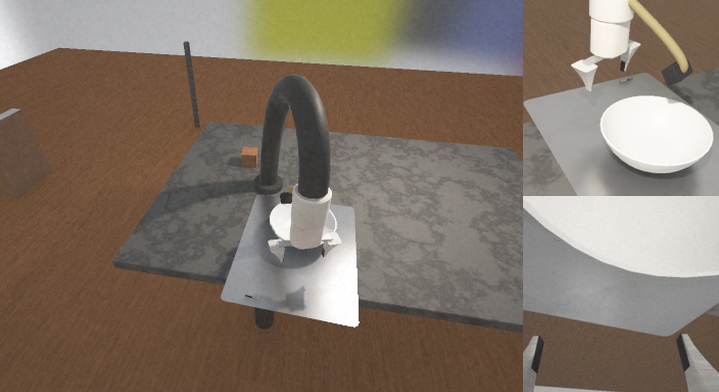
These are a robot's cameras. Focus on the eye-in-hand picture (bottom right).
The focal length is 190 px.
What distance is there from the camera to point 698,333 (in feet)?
6.992

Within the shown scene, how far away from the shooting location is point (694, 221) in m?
0.105

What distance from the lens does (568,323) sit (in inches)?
73.32

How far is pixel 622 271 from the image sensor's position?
0.170 metres

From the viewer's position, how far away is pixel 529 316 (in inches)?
68.14

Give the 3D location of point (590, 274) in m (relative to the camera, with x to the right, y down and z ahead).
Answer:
(-0.028, -0.017, 0.171)

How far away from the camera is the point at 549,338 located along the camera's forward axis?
2115mm

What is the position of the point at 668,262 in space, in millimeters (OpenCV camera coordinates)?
(24, -16, 100)

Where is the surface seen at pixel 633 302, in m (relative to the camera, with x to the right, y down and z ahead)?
(0.013, 0.009, 0.207)

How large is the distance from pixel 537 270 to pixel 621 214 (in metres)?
0.101

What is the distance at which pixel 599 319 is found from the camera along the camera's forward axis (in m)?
0.232

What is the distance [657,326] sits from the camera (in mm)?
250

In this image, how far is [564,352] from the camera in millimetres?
2451
